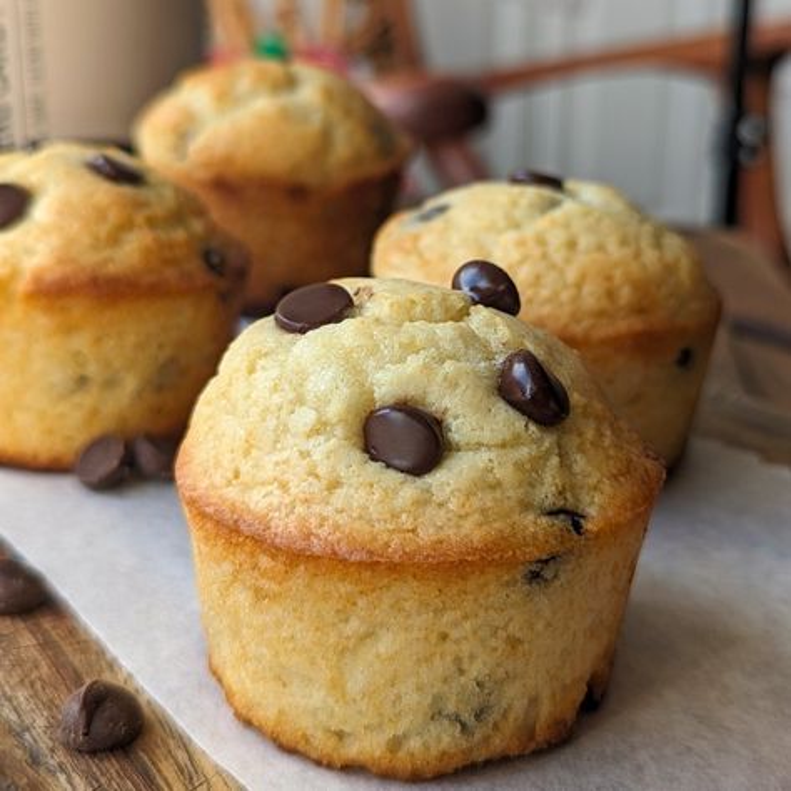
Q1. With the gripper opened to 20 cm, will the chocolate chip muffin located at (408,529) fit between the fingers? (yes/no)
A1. yes

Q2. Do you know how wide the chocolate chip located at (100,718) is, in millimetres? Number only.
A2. 11

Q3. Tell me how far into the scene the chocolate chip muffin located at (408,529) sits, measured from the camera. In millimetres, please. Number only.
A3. 237

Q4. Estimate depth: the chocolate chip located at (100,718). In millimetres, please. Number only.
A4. 247

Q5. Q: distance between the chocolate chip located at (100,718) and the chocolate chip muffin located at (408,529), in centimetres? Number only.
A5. 5.1

